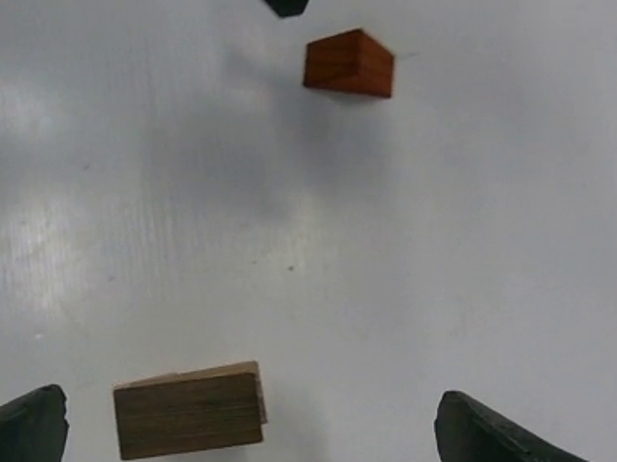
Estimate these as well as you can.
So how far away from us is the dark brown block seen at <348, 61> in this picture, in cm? Looks like 39.4cm.
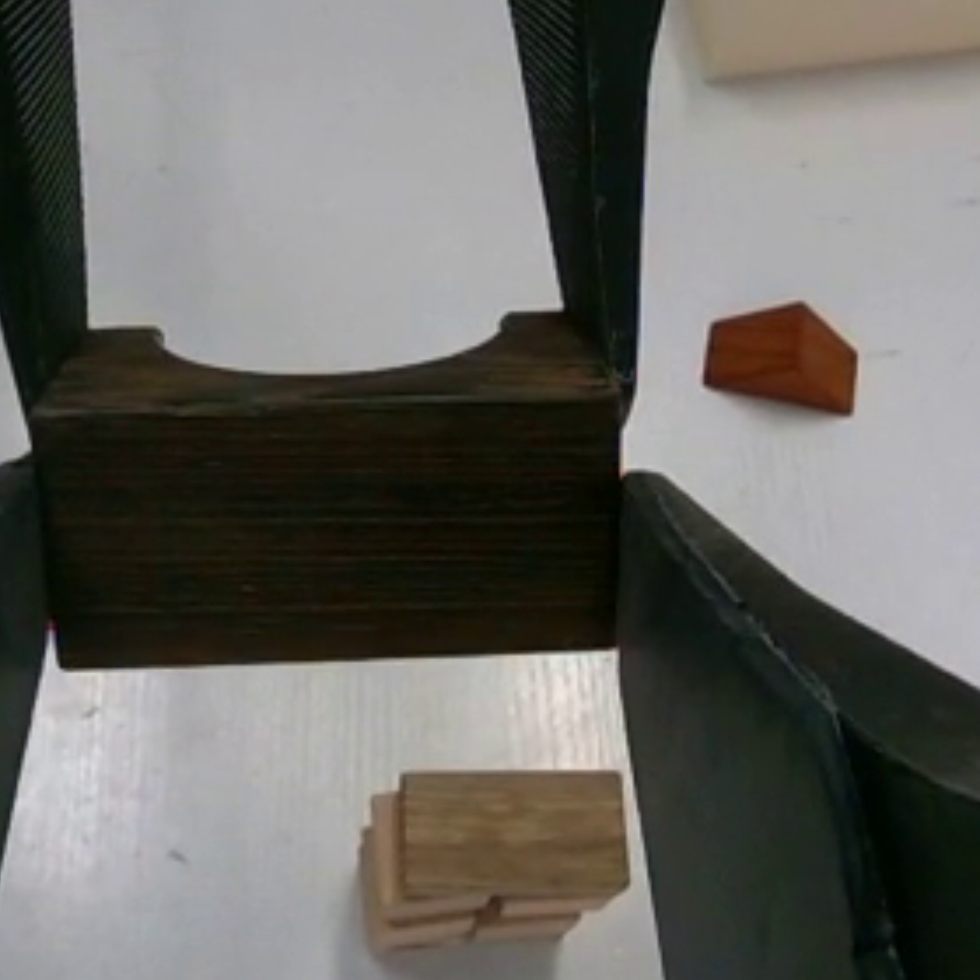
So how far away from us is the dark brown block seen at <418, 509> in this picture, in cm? Looks like 14.1cm.
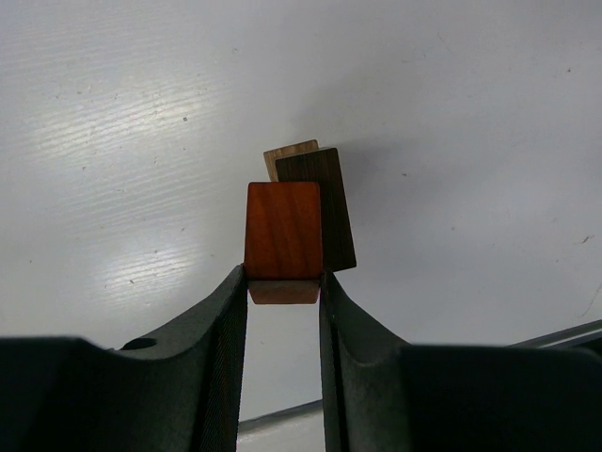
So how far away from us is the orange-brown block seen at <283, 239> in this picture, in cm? Looks like 14.2cm.
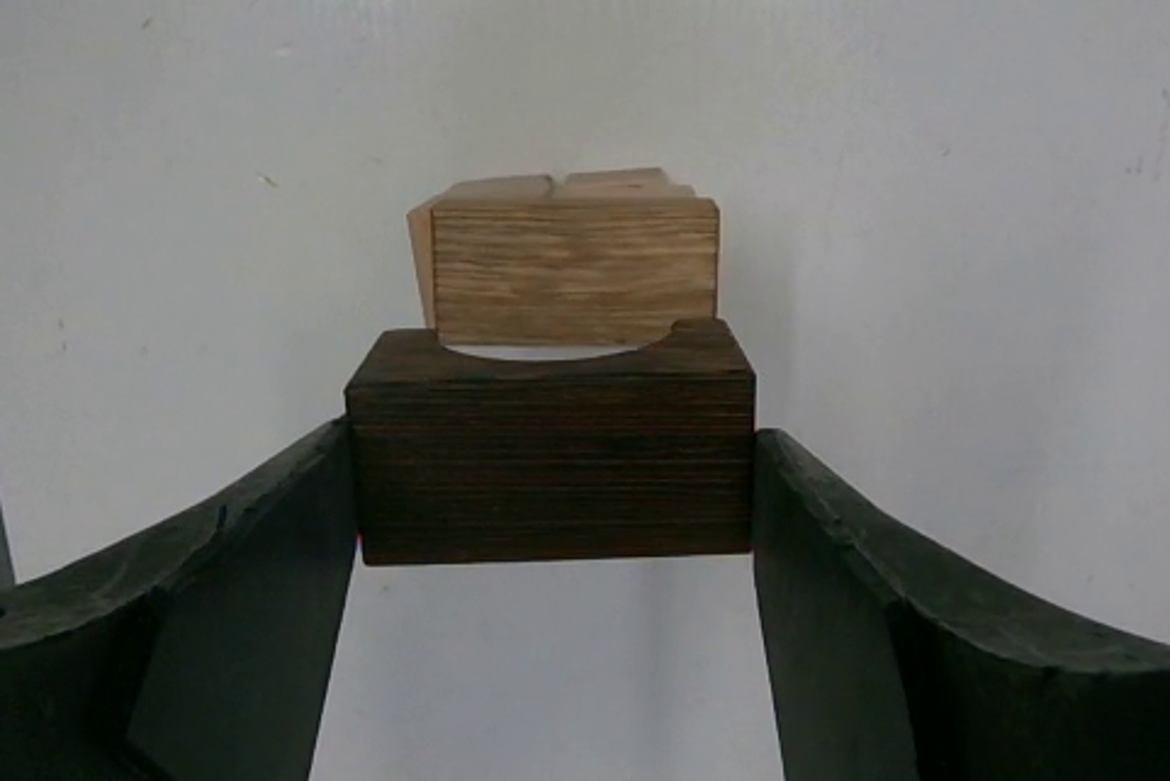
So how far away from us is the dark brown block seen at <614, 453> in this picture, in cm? Looks like 13.9cm.
